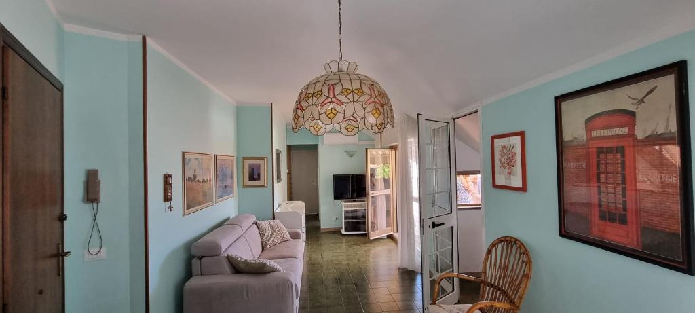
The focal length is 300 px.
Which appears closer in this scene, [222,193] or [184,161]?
[184,161]

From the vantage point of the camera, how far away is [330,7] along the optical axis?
1.94 meters

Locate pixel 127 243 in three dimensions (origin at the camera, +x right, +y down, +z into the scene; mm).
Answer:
(-1611, 635, 2217)

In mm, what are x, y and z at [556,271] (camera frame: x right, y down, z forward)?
(1410, 772, 2041)

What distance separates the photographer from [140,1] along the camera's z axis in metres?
1.79

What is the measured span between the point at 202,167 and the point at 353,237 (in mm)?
4081

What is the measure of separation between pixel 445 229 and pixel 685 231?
2225mm

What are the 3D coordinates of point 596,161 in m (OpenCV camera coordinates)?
(1.42, 0.03, 1.72)

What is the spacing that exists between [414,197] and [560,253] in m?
2.57

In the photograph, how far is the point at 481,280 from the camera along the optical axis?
249 centimetres

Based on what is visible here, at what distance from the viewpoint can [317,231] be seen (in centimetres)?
722

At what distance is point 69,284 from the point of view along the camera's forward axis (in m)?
2.02

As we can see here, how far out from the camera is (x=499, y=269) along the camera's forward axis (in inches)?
98.2

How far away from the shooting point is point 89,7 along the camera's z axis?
1.84 meters

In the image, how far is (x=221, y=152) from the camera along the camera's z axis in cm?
408

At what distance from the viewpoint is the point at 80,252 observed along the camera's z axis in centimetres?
206

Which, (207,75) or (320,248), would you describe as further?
(320,248)

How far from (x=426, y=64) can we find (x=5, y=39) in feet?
8.65

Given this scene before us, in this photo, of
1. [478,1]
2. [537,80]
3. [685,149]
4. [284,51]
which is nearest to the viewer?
[685,149]

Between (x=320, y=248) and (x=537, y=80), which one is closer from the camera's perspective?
(x=537, y=80)

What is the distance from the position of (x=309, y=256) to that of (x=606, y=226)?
4.34m

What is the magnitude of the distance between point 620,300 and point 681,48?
50.1 inches

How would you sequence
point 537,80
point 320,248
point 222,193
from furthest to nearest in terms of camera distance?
point 320,248, point 222,193, point 537,80
